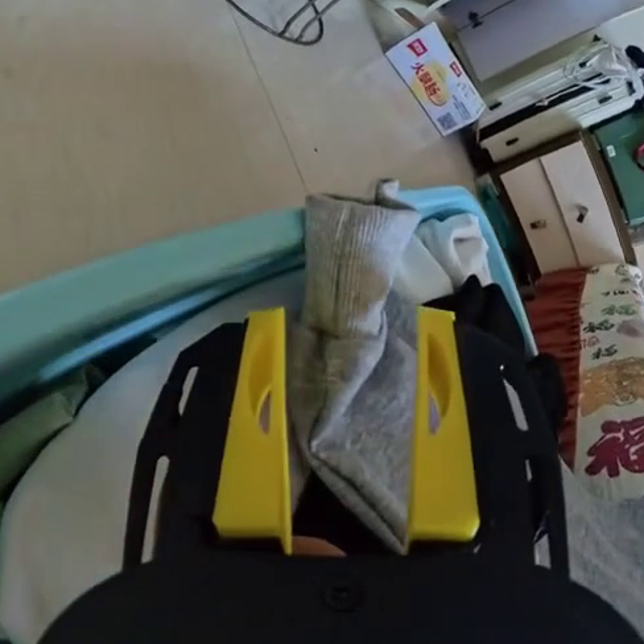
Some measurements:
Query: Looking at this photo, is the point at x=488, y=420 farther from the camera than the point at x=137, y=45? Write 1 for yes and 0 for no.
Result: 0
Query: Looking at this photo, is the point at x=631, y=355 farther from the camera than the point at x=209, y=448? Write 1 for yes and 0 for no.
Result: 1
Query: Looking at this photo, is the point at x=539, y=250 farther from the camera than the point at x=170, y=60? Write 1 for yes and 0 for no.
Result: 1
